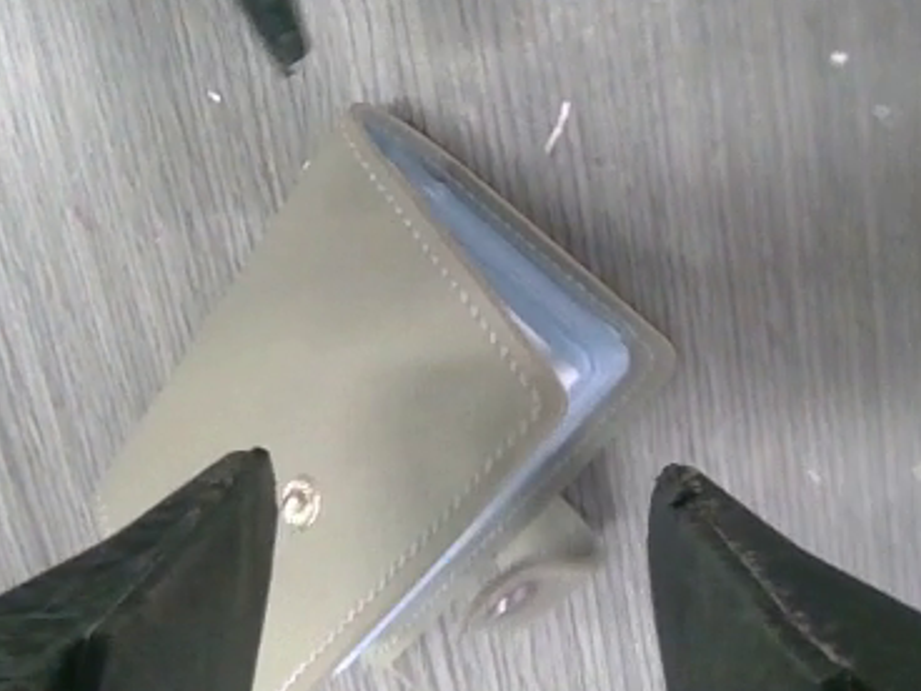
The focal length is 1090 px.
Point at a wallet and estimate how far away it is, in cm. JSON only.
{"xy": [369, 381], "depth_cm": 18.2}
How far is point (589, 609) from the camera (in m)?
0.232
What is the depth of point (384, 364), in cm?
18.0
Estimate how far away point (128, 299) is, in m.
0.238
